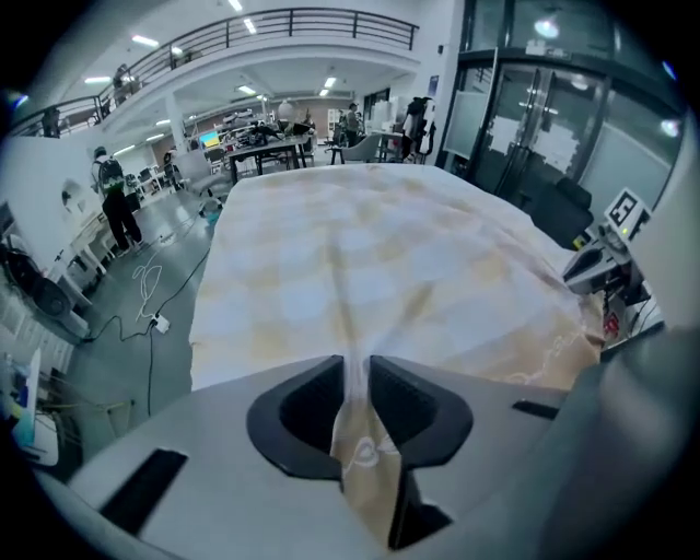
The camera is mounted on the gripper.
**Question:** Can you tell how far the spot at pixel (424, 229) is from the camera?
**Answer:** approximately 22.8 cm

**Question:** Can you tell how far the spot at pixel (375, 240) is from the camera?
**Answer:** approximately 20.4 cm

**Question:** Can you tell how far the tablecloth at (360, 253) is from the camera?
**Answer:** approximately 18.6 cm

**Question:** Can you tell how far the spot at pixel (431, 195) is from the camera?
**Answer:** approximately 34.6 cm

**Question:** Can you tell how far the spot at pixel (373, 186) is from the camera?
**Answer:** approximately 33.0 cm

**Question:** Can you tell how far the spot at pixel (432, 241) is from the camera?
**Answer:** approximately 21.2 cm

